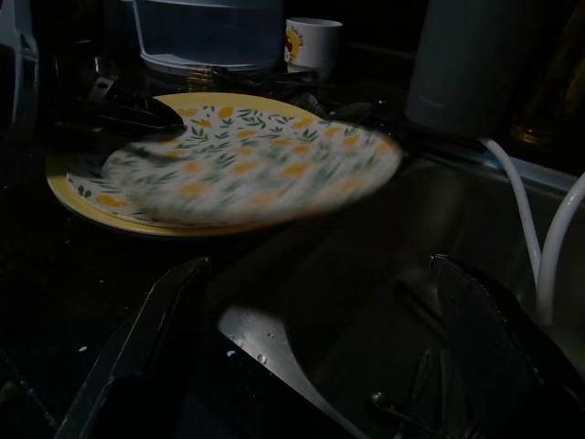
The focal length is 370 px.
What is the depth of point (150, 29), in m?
0.54
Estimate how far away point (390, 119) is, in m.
0.46
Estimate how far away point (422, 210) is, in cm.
43.0
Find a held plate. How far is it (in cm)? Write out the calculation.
Position in the image: (247, 168)
Edges: (108, 159), (401, 159)
Apparent size = 401 - 108 = 293 px
Physical size ≈ 20.1 cm
Distance from the camera = focal length * physical size / apparent size = 370 * 20.1 / 293 = 25.4 cm
